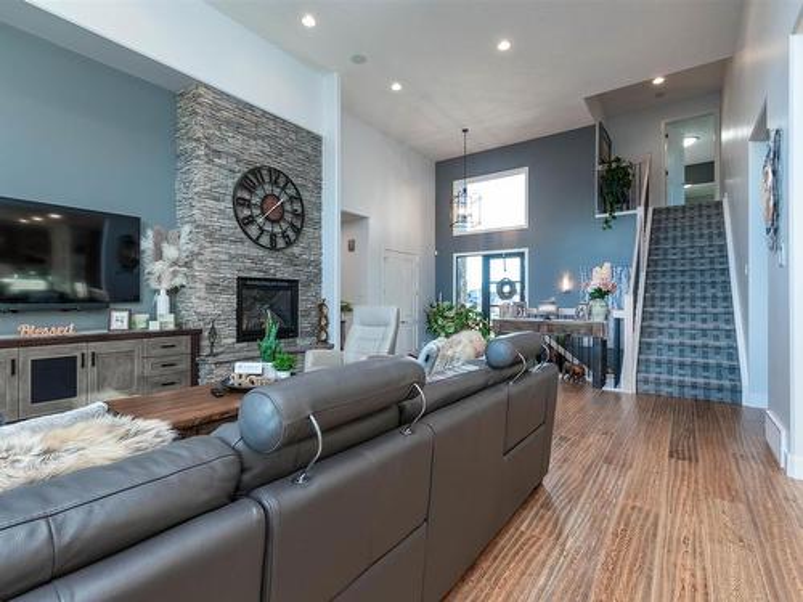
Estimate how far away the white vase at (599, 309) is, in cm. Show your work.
Endpoints: (599, 299), (599, 322)
Real span ≈ 30.0 cm
Span in pixels = 322 - 299 = 23 px
Focal length ≈ 430 px
Depth = focal length · real span / span in pixels = 430 · 30.0 / 23 = 560.9 cm
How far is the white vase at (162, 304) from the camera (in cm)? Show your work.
Endpoints: (162, 289), (163, 317)
Real span ≈ 28.5 cm
Span in pixels = √((163 - 162)² + (317 - 289)²) = 28 px
Depth = focal length · real span / span in pixels = 430 · 28.5 / 28 = 437.7 cm
